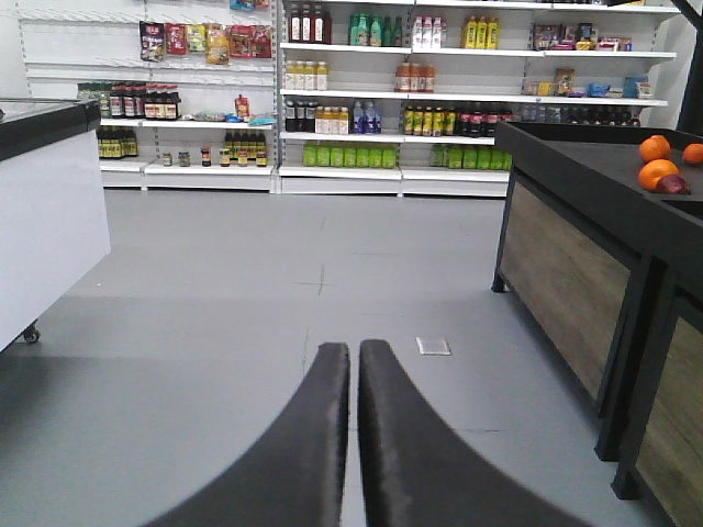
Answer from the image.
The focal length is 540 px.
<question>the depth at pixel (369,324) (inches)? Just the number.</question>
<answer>86.2</answer>
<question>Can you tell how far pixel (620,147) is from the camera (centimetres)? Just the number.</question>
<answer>217.7</answer>
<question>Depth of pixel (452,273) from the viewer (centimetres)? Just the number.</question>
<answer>270.5</answer>
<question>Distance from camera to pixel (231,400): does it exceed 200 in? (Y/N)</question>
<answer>N</answer>
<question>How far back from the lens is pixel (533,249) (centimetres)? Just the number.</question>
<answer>203.9</answer>
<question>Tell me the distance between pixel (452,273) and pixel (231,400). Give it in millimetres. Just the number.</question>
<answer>1381</answer>
